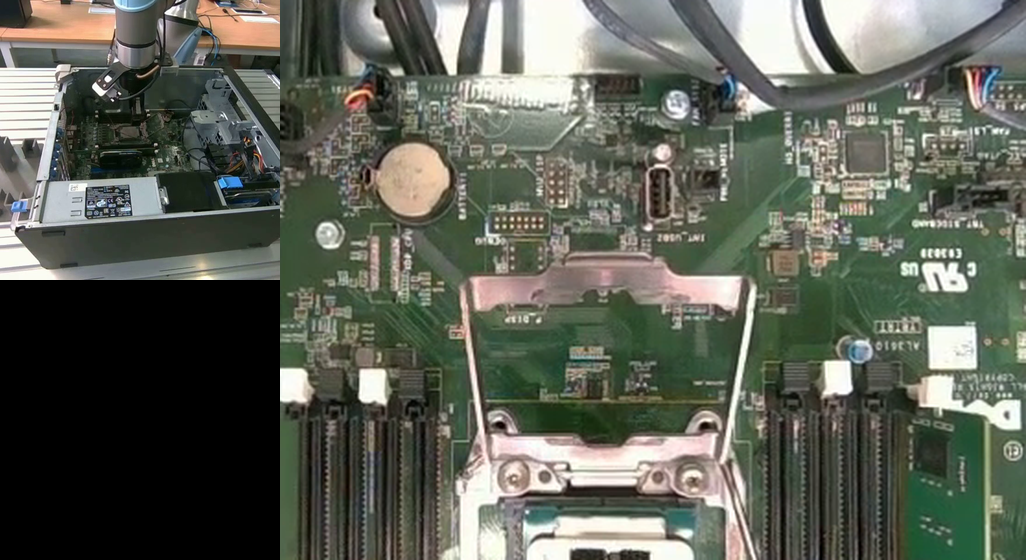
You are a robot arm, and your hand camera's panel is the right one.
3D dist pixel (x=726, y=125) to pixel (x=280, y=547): 16.6 cm
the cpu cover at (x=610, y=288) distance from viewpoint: 19.7 cm
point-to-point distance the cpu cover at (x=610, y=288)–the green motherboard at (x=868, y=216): 7.3 cm
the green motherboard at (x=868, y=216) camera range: 20.6 cm
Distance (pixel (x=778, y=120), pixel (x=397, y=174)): 10.4 cm
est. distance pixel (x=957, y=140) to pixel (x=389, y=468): 17.7 cm
